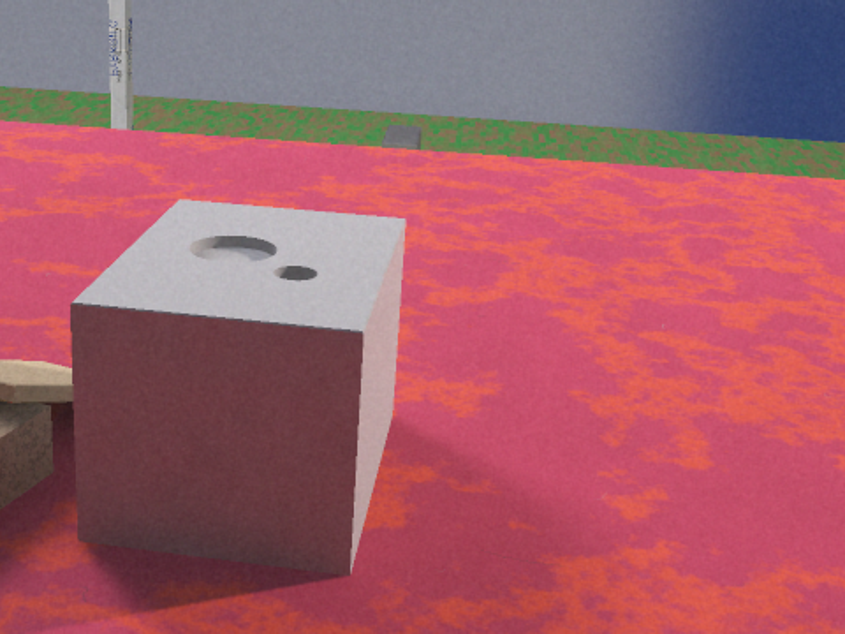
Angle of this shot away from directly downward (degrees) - 69°
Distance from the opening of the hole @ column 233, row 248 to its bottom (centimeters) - 0.4 centimetres
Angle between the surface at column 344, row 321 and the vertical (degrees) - 89°
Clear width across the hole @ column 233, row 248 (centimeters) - 2.9 centimetres
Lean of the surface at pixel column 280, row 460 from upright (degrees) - 0°
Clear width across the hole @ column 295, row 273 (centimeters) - 1.4 centimetres
